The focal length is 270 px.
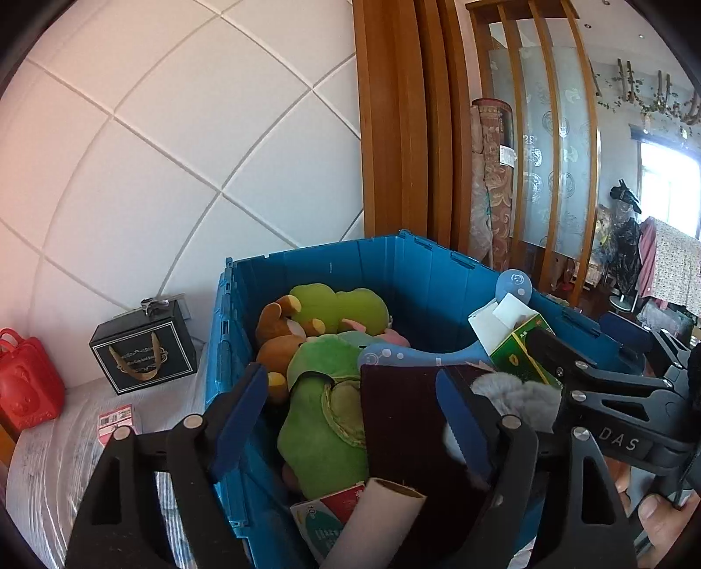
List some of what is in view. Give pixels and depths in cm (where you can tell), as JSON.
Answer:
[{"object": "red bag", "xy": [26, 390]}, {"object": "cardboard tube", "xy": [380, 512]}, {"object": "black gift box", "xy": [144, 350], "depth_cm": 51.5}, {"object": "wooden partition", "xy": [403, 131], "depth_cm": 72.5}, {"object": "green medicine box", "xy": [522, 354]}, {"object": "blue crate", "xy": [438, 280], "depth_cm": 49.6}]

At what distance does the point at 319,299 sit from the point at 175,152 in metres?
0.54

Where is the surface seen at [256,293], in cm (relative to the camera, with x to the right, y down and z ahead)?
(-19.0, -0.3, 53.3)

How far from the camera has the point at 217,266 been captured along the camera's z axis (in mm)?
694

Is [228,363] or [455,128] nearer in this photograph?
[228,363]

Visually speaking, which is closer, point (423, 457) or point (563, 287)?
point (423, 457)

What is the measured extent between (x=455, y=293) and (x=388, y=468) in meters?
0.34

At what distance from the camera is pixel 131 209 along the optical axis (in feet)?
1.63

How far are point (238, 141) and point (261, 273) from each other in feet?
1.30

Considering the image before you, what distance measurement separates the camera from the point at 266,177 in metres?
0.68

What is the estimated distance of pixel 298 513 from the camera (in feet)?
0.52

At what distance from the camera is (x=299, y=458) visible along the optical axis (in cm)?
20.4

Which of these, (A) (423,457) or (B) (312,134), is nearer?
(A) (423,457)

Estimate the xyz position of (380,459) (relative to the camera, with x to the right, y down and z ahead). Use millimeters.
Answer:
(26, 136, 193)

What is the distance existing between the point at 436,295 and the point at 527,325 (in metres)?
0.27

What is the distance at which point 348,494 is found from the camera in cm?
16.6

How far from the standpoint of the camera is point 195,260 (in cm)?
65.1

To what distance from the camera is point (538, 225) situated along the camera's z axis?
1137 millimetres
